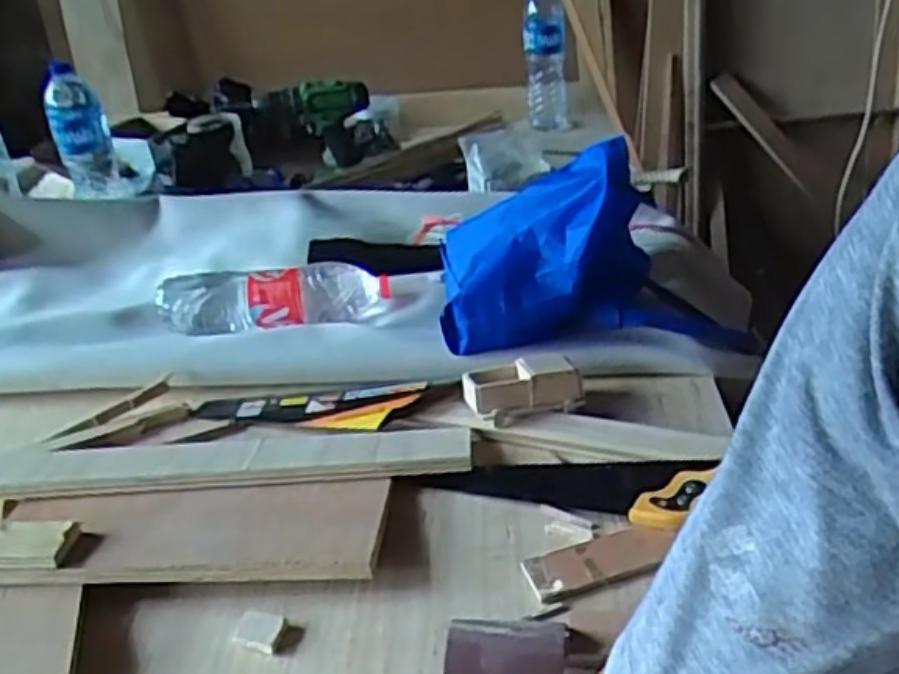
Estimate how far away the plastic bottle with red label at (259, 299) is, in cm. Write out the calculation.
Edge pixels: (158, 308), (391, 288)
Real size ≈ 32.9 cm
Size in the image = √((391 − 158)² + (308 − 288)²) = 234 px
Focal length ≈ 870 px
Distance = focal length × real size / size in the image = 870 × 32.9 / 234 = 122.3 cm
